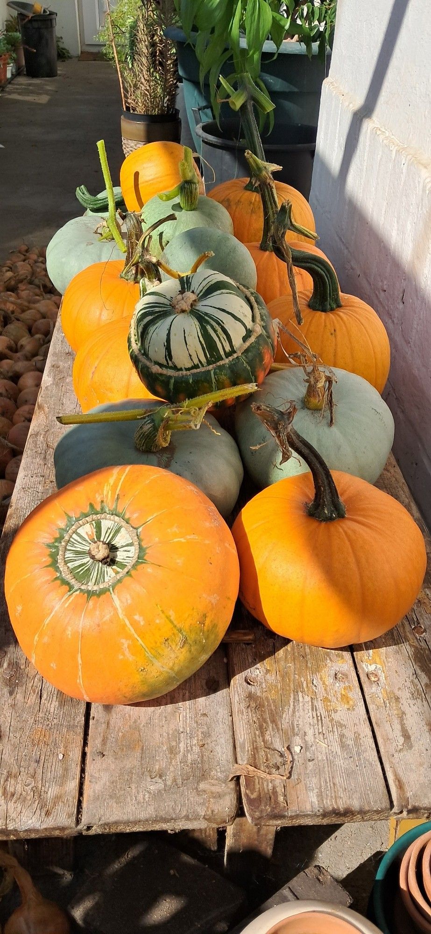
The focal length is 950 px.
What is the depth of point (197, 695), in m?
1.165
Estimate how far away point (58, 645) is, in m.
1.073
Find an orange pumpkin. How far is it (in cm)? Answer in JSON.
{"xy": [334, 324], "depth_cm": 156.1}
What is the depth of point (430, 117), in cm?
167.6
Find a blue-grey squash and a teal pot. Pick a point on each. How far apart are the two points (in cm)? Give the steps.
Blue-grey squash: pixel (177, 456), depth ≈ 127.8 cm
Teal pot: pixel (276, 74), depth ≈ 299.2 cm
Gap in the image plane ≈ 124.6 cm
Depth gap = 299.2 − 127.8 = 171.4 cm
Distance = √(gap in the image plane² + depth gap²) = √(124.6² + 171.4²) = 211.9 cm
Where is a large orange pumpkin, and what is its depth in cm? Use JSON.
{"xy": [326, 552], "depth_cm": 115.9}
